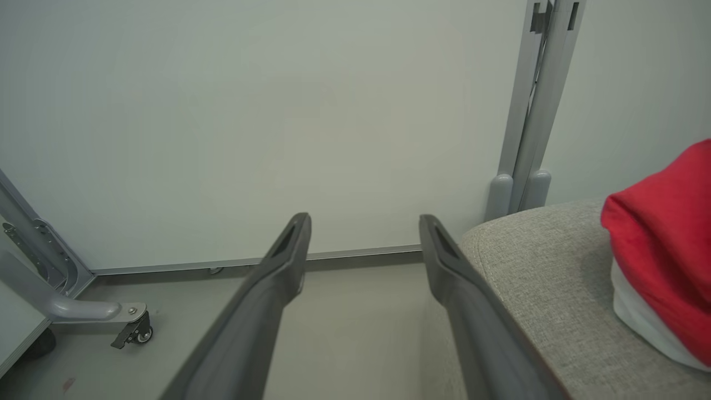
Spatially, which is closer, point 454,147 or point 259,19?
point 259,19

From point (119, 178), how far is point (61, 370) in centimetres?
41.2

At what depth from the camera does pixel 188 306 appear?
1.999ft

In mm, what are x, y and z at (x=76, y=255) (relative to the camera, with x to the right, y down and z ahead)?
(-646, 131, 602)

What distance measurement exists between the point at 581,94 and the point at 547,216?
12.36 inches

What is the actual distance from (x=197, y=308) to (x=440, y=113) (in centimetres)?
64.4

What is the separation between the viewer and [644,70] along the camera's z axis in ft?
1.281

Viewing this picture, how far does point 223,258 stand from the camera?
23.81 inches

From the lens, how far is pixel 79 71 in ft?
1.287

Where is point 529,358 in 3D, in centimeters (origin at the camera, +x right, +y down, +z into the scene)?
(3.7, 3.3, 5.6)

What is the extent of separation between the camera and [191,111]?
430 mm

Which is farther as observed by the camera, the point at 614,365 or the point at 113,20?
the point at 113,20

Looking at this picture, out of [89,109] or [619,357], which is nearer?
[619,357]

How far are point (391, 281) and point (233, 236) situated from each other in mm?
353

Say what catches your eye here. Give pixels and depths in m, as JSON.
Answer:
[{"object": "caster", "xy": [128, 328], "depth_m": 0.517}, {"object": "seat", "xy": [534, 261], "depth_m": 0.197}, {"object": "upright post", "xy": [534, 111], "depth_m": 0.436}]

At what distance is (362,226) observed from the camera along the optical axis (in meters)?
0.556

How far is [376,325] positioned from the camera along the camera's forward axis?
1.714ft

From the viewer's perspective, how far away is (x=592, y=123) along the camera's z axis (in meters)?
0.438
